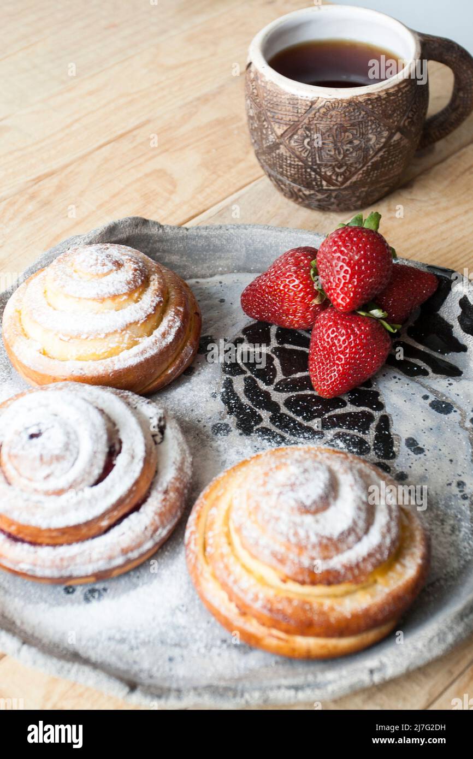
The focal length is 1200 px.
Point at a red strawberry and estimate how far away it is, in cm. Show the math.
Location: (354, 262)
Endpoints: (342, 310), (371, 213)
Span in the image = √((371 − 342)² + (310 − 213)²) = 101 px
Physical span ≈ 4.4 cm
Distance = focal length × physical span / span in the image = 1200 × 4.4 / 101 = 52.3 cm
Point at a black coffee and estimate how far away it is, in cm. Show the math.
Location: (334, 64)
Endpoints: (268, 62), (396, 60)
Span in the image = √((396 − 268)² + (62 − 60)²) = 128 px
Physical span ≈ 6.6 cm
Distance = focal length × physical span / span in the image = 1200 × 6.6 / 128 = 61.9 cm
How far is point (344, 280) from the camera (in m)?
0.52
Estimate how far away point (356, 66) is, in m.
0.62
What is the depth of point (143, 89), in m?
0.75
